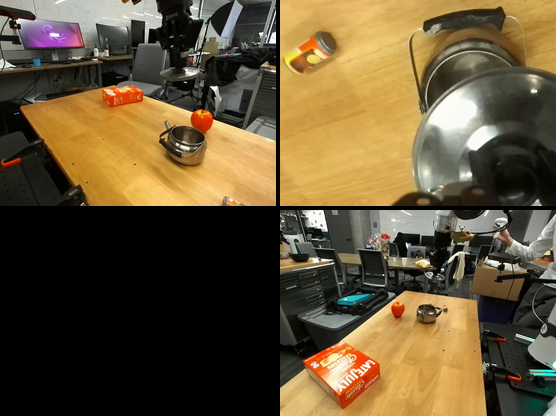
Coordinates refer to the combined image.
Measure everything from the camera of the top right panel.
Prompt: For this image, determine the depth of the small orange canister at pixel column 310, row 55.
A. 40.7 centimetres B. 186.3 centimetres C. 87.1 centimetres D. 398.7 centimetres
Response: A

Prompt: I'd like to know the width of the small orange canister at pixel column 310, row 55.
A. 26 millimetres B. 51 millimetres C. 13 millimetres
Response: A

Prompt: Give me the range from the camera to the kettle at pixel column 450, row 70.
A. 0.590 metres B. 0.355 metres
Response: B

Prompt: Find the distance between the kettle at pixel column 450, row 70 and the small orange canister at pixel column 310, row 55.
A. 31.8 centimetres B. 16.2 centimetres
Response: B

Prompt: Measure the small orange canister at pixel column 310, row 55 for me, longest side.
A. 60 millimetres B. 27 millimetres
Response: A

